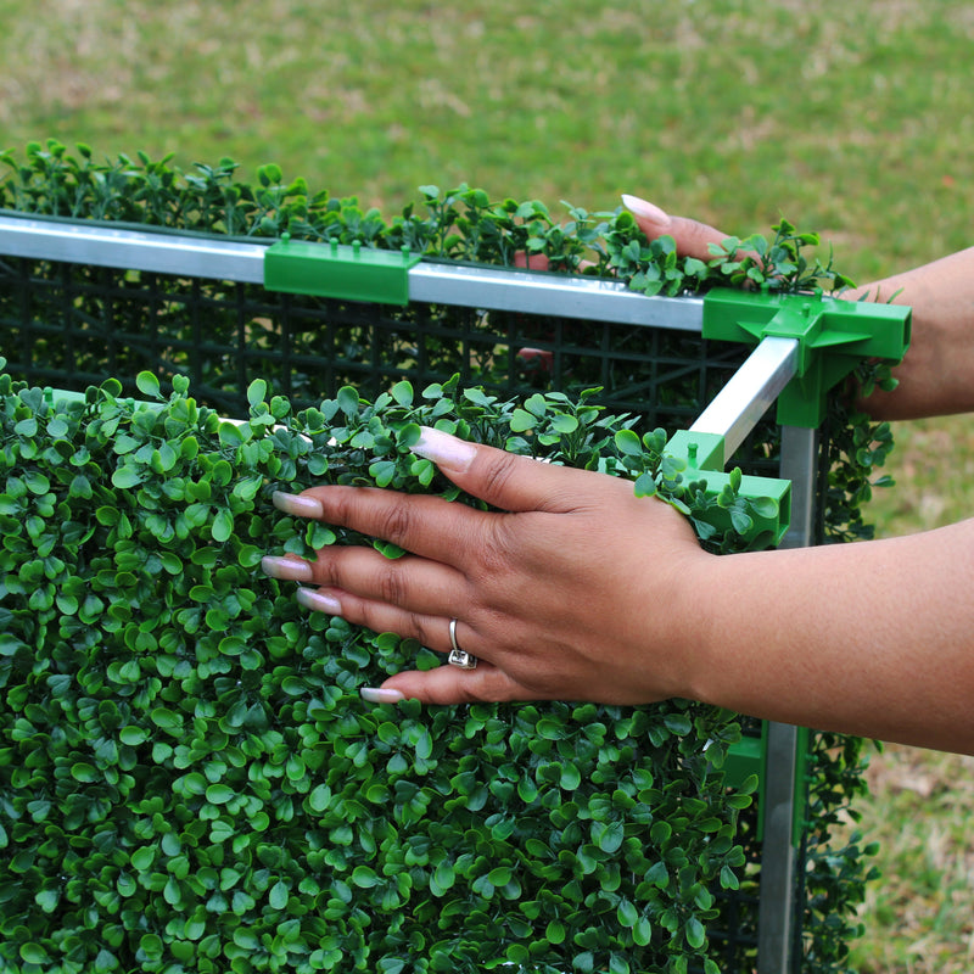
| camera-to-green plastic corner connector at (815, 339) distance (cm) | 95.9 |
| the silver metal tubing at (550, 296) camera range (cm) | 104.2 |
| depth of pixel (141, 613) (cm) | 86.2 |
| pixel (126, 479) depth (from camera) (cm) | 82.3 |
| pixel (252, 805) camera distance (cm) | 86.8 |
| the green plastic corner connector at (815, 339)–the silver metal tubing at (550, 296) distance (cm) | 15.3 |
